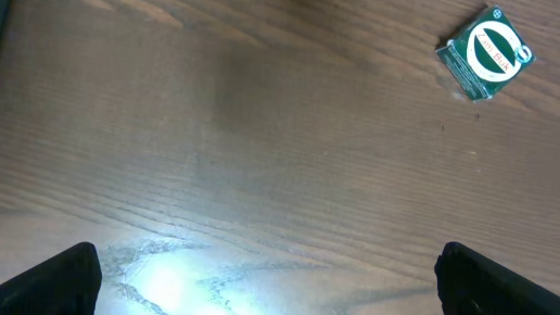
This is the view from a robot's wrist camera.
Q: What gripper opening do I need for the teal packet @ (485, 55) (inches)?
A: My estimate is 2.6 in.
Q: Estimate the distance from the camera to the teal packet @ (485, 55). (Unit: inches)
A: Roughly 12.6 in from the viewpoint.
